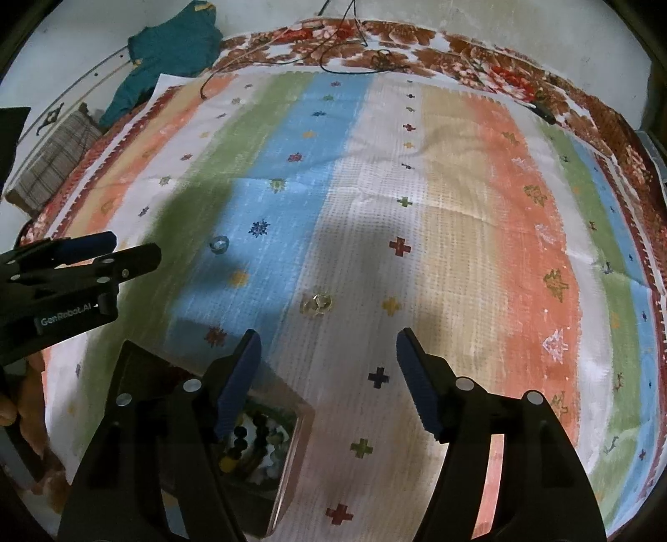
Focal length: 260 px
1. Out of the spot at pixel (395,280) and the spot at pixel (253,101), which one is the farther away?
spot at pixel (253,101)
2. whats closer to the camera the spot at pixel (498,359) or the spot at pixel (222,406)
spot at pixel (222,406)
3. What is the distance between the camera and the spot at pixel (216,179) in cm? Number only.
29.4
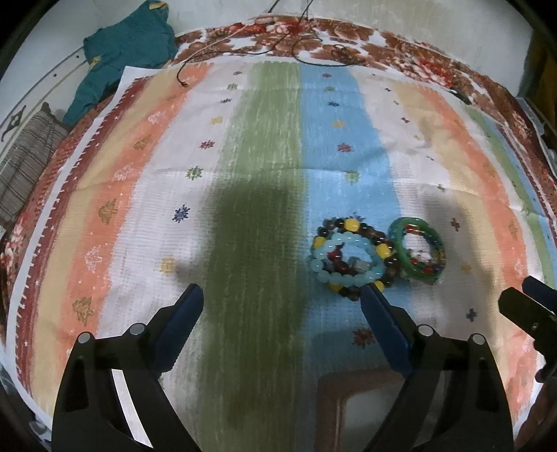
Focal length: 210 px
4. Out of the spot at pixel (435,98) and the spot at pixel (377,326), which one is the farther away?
spot at pixel (435,98)
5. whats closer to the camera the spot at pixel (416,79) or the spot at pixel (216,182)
spot at pixel (216,182)
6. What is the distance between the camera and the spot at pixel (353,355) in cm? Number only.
15.9
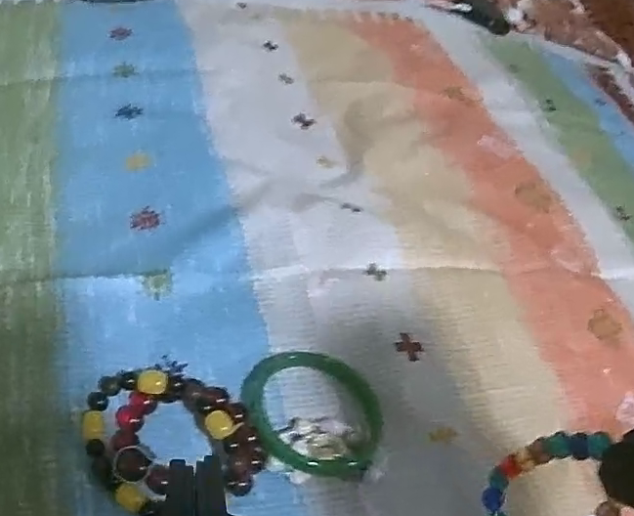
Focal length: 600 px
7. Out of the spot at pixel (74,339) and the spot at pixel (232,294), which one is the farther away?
spot at pixel (232,294)
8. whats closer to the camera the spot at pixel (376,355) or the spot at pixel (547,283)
spot at pixel (376,355)
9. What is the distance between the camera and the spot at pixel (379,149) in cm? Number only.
49.1
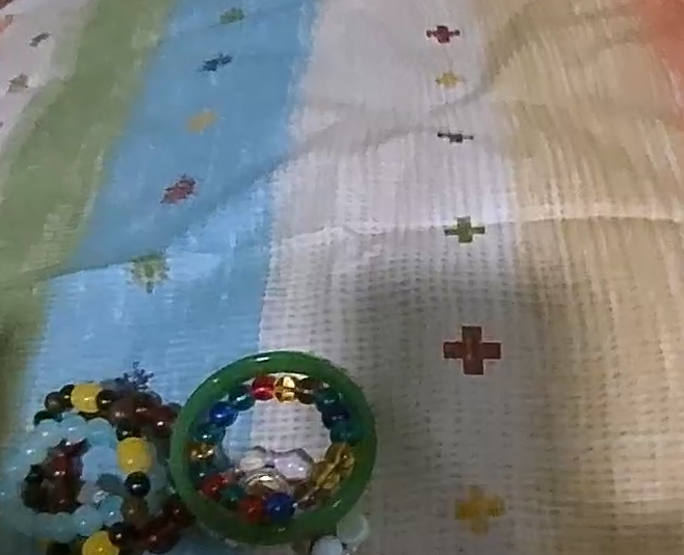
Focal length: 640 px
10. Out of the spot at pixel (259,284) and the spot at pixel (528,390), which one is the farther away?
spot at pixel (259,284)
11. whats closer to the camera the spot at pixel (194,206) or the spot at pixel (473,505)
spot at pixel (473,505)
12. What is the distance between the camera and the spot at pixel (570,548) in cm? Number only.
17.4
